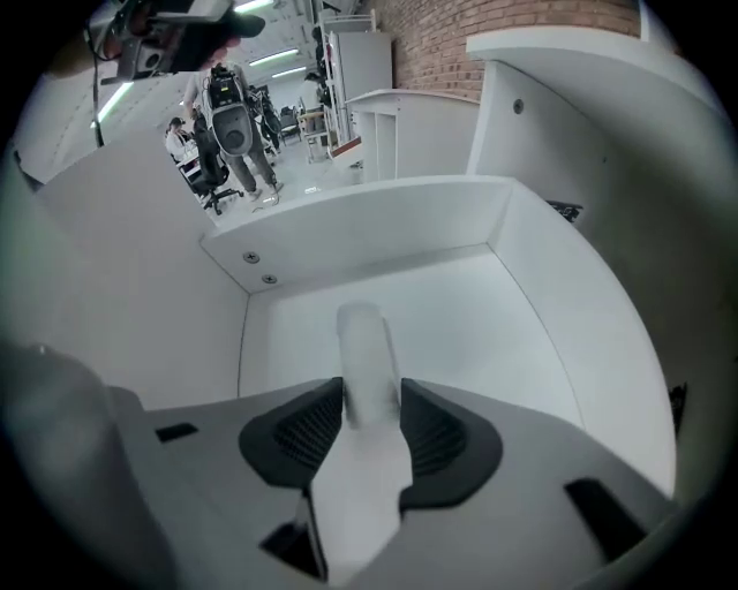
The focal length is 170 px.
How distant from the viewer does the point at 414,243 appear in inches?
6.60

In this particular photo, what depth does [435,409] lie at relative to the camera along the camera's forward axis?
68 millimetres

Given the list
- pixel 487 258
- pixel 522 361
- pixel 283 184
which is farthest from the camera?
pixel 283 184

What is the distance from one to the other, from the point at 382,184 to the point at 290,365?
6.65 inches

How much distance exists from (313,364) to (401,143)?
28.79 inches

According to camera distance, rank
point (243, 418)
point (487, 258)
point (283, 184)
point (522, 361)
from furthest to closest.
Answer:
point (283, 184) → point (487, 258) → point (522, 361) → point (243, 418)

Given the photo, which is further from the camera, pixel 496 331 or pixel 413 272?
pixel 413 272

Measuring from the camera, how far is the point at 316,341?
147 mm

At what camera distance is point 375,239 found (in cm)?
15.5

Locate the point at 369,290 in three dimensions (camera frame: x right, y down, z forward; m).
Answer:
(-0.003, -0.003, 0.165)

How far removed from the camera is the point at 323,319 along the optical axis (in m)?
0.156

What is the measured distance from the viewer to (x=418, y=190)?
0.124m

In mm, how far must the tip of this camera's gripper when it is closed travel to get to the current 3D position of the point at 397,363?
37

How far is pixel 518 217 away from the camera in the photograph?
12.8 centimetres

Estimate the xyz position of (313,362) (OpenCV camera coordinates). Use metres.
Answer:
(-0.051, 0.058, 0.139)

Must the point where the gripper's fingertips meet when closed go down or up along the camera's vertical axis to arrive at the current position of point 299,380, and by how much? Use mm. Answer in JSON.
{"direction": "down", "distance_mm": 20}

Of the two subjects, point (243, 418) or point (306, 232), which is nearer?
point (243, 418)

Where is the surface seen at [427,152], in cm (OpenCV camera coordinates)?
(21.4, -55.5, 55.4)

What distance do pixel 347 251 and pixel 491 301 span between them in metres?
0.146

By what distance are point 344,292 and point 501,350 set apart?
0.152 meters

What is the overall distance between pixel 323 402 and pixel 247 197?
7.858 ft

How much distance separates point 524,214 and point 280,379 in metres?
0.264

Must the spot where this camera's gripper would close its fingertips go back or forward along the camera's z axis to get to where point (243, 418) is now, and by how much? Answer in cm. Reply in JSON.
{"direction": "back", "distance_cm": 5.8}

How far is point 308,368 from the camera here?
0.137m

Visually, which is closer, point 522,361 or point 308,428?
point 308,428

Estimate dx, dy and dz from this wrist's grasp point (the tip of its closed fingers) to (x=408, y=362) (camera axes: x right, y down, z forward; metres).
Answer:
(0.036, 0.001, 0.026)

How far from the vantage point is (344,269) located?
0.583 ft
